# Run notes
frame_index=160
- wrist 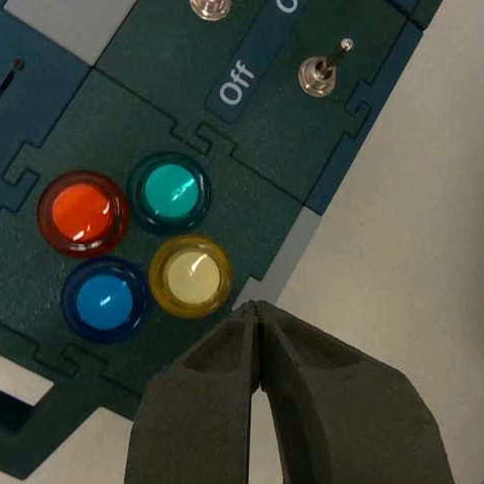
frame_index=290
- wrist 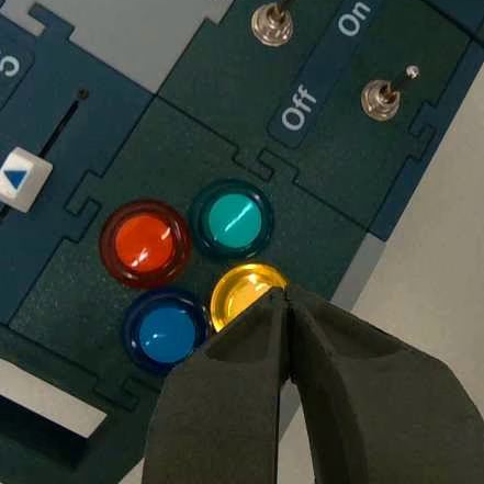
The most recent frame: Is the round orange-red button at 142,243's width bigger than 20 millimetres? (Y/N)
Y.
